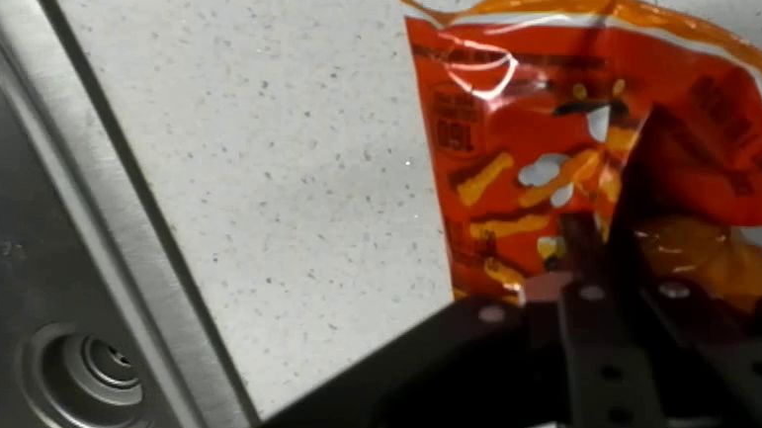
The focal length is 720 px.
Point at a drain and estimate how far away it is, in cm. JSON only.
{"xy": [79, 376], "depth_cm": 59.9}
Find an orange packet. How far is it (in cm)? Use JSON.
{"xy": [575, 77], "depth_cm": 15.2}
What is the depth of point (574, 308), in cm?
11.7
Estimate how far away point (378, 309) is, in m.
0.342
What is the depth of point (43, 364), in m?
0.577
